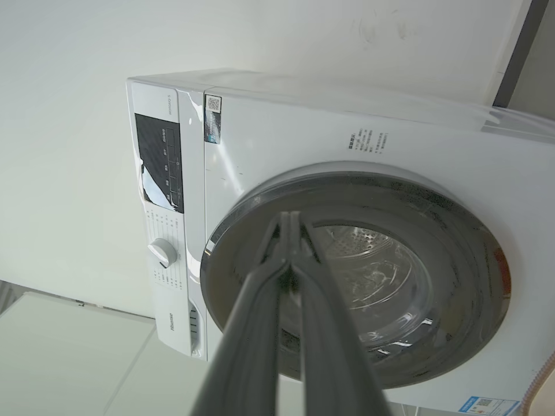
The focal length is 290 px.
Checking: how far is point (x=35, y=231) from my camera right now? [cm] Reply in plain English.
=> 137.1 centimetres or so.
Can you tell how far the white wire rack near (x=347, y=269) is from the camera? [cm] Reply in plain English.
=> I can't answer that: there isn't a white wire rack in the photo.
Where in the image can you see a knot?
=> This image doesn't seem to have a knot in it.
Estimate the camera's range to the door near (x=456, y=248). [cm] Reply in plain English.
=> It's roughly 37.9 centimetres from the lens.
